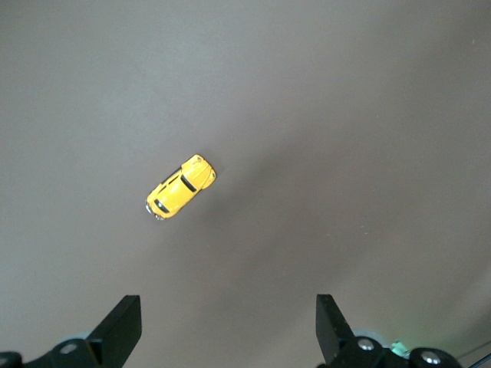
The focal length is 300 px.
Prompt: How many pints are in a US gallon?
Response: There are 8 pints in a US gallon.

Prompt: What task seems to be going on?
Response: The gripper seems to be getting ready to pick up a small yellow toy car.

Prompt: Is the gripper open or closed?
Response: It's open.

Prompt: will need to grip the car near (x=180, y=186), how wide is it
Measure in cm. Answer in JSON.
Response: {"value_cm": 4.5}

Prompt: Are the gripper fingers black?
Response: Yes, the gripper fingers are black.

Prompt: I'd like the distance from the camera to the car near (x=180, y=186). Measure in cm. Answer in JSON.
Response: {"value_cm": 41.6}

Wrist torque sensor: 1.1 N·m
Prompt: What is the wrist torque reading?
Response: The wrist torque reading is 1.1 N·m.

